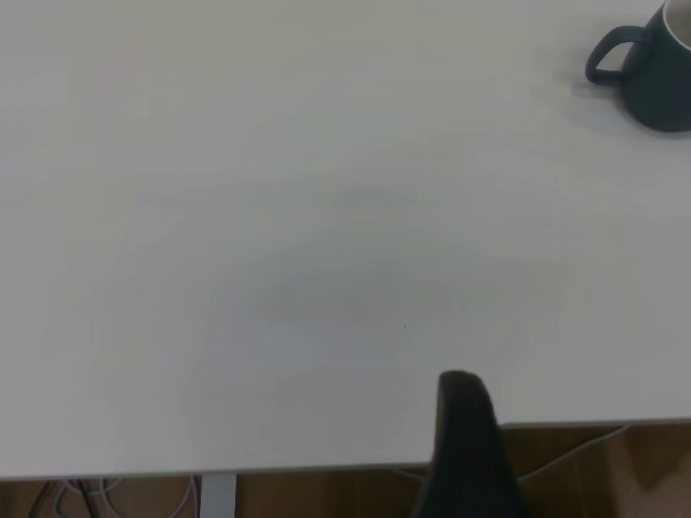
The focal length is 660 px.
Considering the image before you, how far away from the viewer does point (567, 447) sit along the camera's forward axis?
56.09 inches

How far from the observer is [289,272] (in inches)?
19.76

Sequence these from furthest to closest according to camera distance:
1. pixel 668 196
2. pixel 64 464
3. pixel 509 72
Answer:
pixel 509 72 → pixel 668 196 → pixel 64 464

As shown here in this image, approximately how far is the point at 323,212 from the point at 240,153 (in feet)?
0.29

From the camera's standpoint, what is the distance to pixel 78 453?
1.453ft

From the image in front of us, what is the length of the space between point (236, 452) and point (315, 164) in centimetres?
23.6

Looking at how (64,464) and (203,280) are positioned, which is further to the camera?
(203,280)

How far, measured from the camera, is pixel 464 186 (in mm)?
538

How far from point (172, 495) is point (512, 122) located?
1229 mm

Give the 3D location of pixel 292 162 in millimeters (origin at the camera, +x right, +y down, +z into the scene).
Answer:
(-50, -86, 544)

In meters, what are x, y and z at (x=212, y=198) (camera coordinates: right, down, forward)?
(-0.112, -0.055, 0.528)

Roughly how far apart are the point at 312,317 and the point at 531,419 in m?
0.17

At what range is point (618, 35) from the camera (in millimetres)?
515

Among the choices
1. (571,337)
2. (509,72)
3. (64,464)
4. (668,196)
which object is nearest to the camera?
(64,464)

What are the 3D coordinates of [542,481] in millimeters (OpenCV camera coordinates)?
(397, 451, 1397)

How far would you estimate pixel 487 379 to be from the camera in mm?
470

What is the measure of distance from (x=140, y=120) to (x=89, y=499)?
119.3 centimetres

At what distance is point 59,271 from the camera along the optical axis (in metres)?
0.50

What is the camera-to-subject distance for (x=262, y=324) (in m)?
0.48

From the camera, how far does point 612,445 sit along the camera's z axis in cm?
142.6

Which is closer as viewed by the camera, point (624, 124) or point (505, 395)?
point (505, 395)

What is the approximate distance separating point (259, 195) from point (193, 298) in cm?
9.9

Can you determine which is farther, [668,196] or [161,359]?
[668,196]
